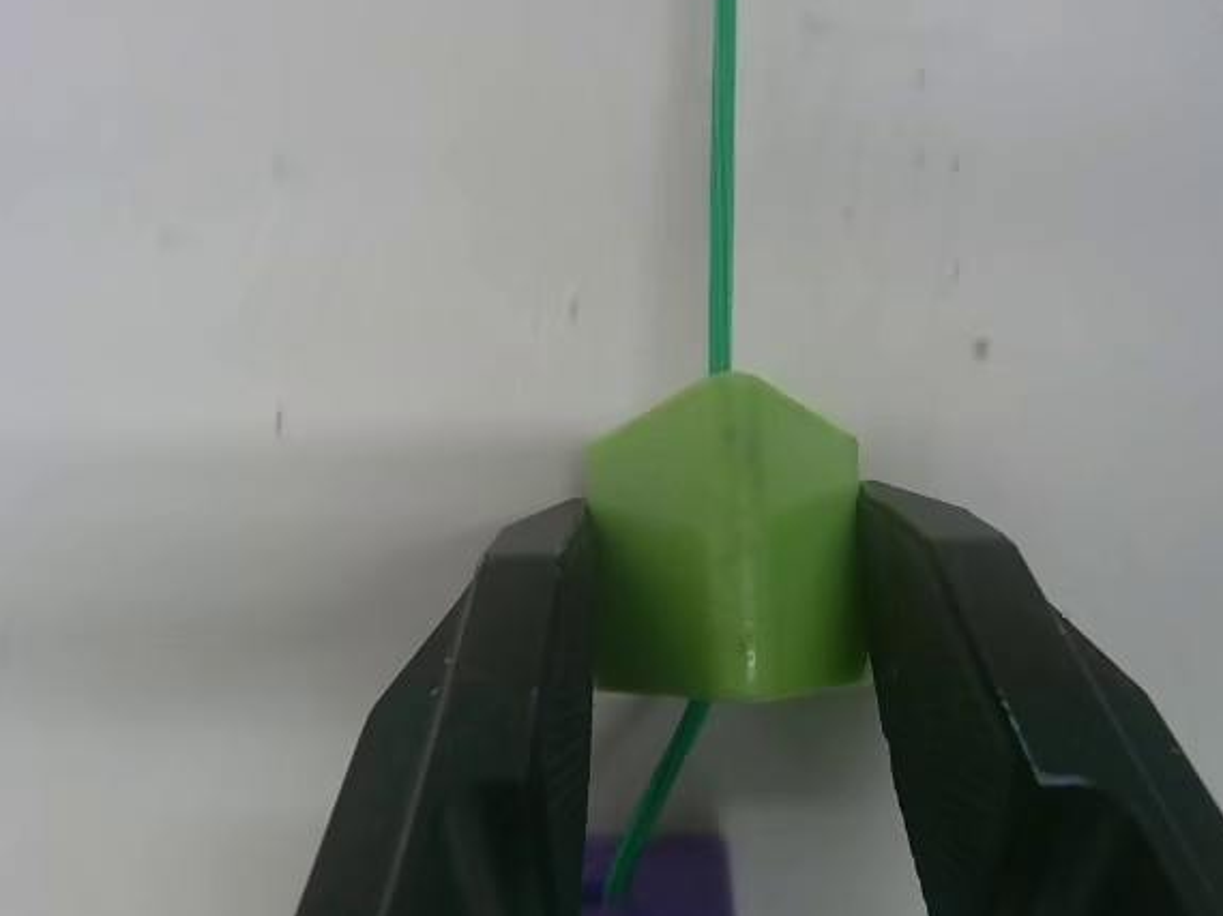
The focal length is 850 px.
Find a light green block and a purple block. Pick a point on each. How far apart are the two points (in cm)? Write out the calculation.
Light green block: at (724, 533), depth ~ 8.3 cm
Purple block: at (664, 889), depth ~ 9.0 cm
Gap across the image ~ 4.0 cm
Depth gap = 9.0 - 8.3 = 0.7 cm
Distance = sqrt(gap across the image**2 + depth gap**2) = sqrt(4.0**2 + 0.7**2) = 4.1 cm
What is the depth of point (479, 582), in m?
0.07
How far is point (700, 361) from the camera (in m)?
0.10
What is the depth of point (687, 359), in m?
0.10
